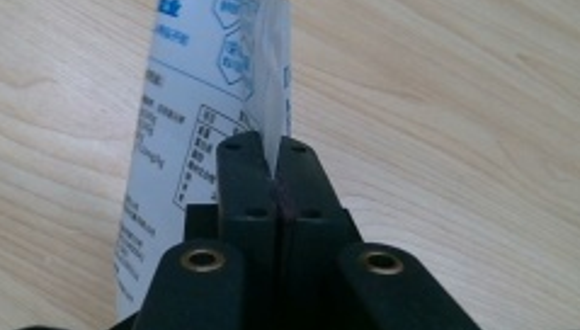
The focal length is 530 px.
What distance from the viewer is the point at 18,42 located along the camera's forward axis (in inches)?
9.44

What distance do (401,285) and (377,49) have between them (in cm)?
23.5

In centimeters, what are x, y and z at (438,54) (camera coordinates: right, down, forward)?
(8.0, -6.1, 30.1)

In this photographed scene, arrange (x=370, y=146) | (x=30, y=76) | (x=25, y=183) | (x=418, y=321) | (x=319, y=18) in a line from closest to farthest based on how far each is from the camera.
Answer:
(x=418, y=321)
(x=25, y=183)
(x=30, y=76)
(x=370, y=146)
(x=319, y=18)

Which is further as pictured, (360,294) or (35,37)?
(35,37)

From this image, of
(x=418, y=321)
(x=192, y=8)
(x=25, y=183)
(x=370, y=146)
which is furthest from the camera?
(x=370, y=146)

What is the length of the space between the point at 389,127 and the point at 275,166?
0.586ft

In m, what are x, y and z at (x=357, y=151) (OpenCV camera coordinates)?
(0.032, -0.006, 0.264)

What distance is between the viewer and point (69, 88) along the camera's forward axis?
0.237 m

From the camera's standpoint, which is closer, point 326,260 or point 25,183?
point 326,260

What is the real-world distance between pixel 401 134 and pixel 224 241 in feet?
0.668

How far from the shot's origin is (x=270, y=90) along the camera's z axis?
115mm

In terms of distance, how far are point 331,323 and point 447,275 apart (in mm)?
182

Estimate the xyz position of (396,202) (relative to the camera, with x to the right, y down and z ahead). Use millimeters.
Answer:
(49, 18, 258)

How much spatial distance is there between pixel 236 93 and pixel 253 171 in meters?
0.040

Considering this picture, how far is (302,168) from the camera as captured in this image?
101 millimetres

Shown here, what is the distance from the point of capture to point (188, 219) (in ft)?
0.308

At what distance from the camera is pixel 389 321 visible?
6.5 cm

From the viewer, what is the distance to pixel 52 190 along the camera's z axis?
0.710 feet

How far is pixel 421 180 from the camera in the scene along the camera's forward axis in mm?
266

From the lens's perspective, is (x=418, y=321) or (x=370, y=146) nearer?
(x=418, y=321)

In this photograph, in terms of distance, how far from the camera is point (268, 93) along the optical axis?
0.388 ft
